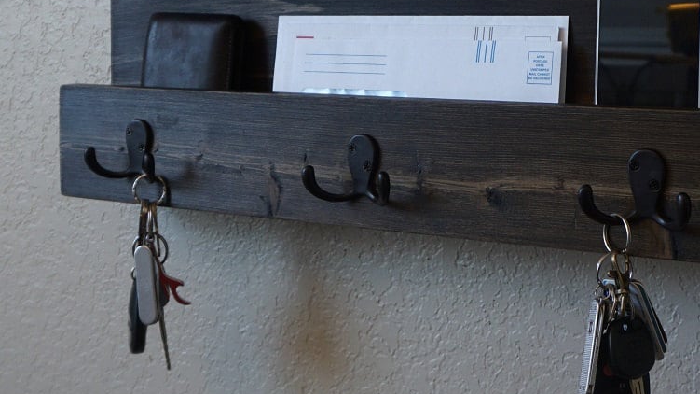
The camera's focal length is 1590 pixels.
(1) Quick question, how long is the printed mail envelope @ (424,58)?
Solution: ~22.2cm
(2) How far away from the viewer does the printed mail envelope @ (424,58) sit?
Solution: ~123.8cm
